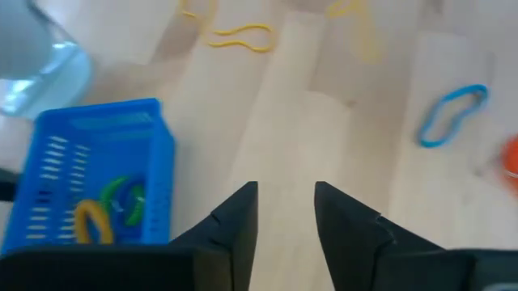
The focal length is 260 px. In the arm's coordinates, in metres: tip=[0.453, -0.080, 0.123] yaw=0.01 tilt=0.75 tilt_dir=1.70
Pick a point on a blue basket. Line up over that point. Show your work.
Blue basket: pixel (101, 142)
Spot straight below the gripper: (289, 226)
Error right in the picture ≈ -0.188 m
Error up in the picture ≈ 0.083 m
Picture right, in the arm's axes = (cos(yaw), sin(yaw)) = (cos(0.01), sin(0.01)) = (1.000, 0.010)
Picture up, in the arm's axes = (-sin(yaw), cos(yaw)) = (-0.010, 1.000)
Move = error right × picture right + error up × picture up = -0.188 × (1.000, 0.010) + 0.083 × (-0.010, 1.000) = (-0.189, 0.081) m
New position = tip + move = (0.453, -0.080) + (-0.189, 0.081) = (0.264, 0.001) m
Distance to move = √((-0.189)² + 0.081²) = 0.206 m
Lined up before the move (within 0.02 m)? 0.206 ≥ 0.02, so no
